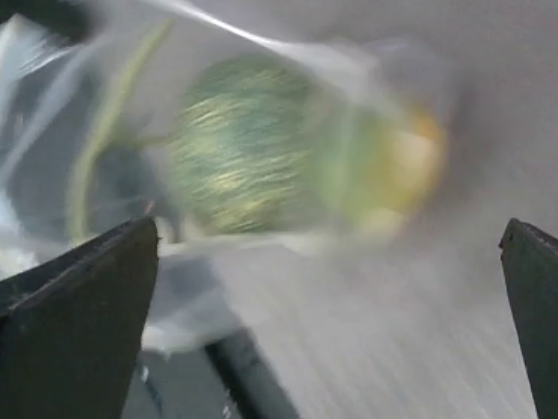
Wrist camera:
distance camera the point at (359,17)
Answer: Around 0.427 m
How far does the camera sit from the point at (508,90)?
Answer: Around 0.381 m
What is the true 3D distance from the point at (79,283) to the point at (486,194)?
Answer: Around 0.329 m
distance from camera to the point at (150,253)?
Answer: Around 0.147 m
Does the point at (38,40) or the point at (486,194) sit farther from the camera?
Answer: The point at (486,194)
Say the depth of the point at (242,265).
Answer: Around 0.465 m
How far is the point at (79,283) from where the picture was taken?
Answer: Around 0.109 m
